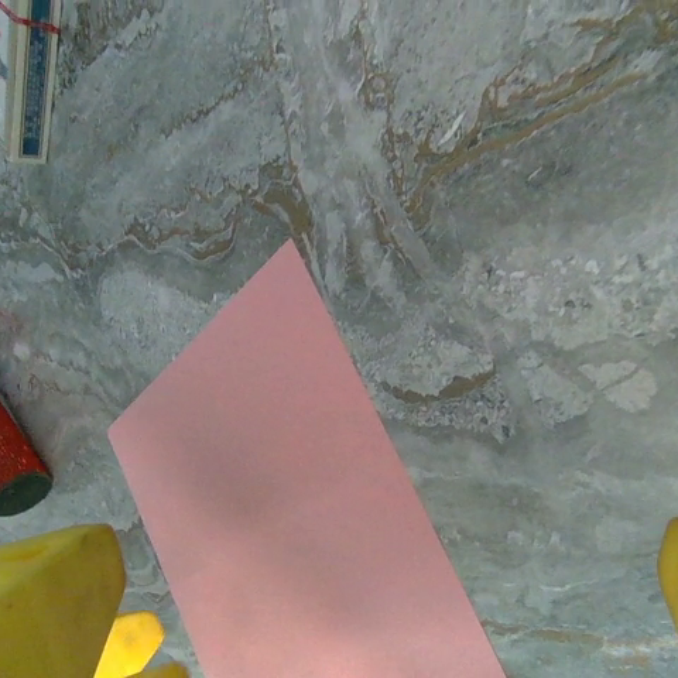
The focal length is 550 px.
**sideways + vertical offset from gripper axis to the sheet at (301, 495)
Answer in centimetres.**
Left: 3.3 centimetres, then down: 7.1 centimetres.

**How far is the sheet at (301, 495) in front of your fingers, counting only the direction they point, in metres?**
0.095 metres.

